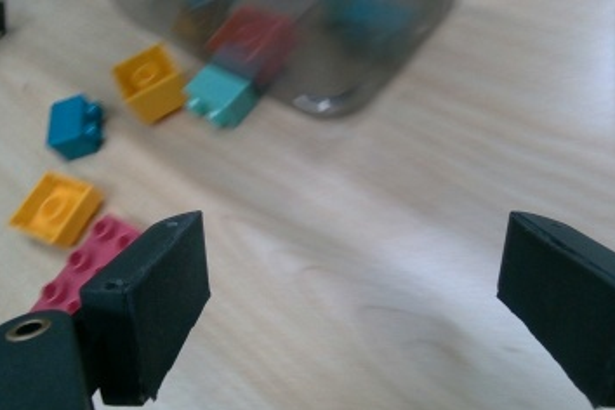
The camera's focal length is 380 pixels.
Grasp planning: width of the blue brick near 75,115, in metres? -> approx. 0.027 m
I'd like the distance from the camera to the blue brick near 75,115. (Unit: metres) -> approx. 0.203 m
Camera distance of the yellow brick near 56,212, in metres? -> approx. 0.186 m
